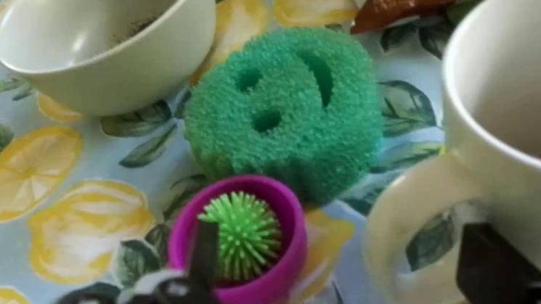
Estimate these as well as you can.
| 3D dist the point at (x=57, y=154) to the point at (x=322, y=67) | 0.187 m |
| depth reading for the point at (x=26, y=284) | 0.279 m |
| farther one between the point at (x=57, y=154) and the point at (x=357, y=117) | the point at (x=57, y=154) |
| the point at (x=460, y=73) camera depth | 0.161 m |
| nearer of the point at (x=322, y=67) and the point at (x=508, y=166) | the point at (x=508, y=166) |
